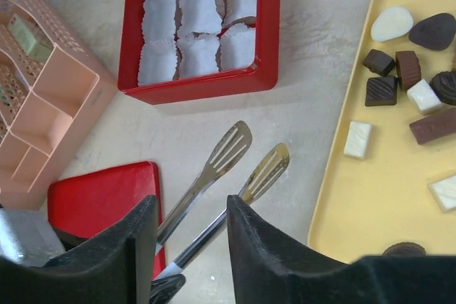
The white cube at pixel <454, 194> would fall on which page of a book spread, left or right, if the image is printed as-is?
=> right
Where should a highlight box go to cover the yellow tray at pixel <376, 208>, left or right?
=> right
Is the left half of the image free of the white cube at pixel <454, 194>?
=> yes
